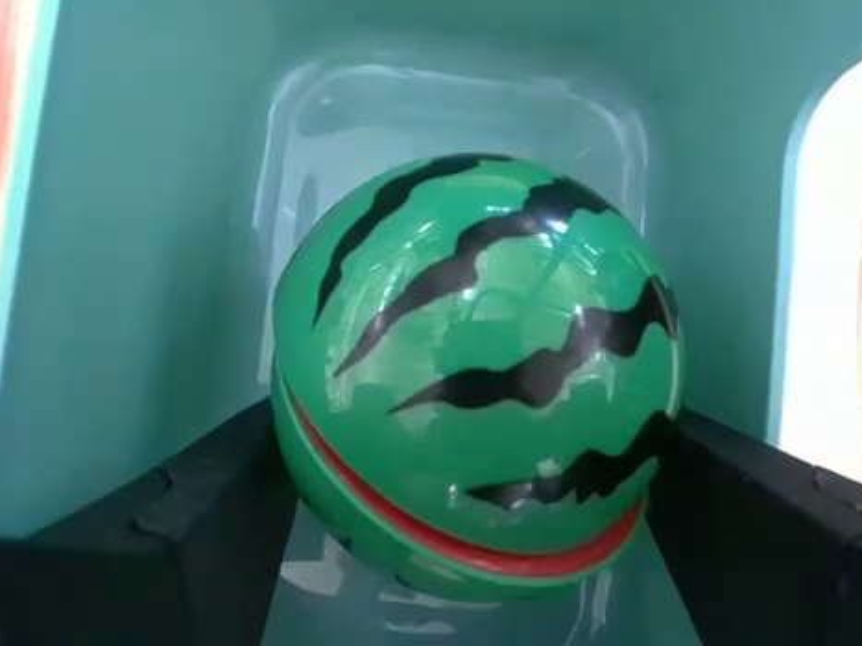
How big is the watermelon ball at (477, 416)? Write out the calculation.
Actual size ≈ 5.9 cm
Edges: (477, 155), (477, 598)
Size in the image = 598 − 155 = 443 px
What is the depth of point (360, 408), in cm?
7.3
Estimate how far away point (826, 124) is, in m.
0.129
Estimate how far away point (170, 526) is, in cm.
6.1
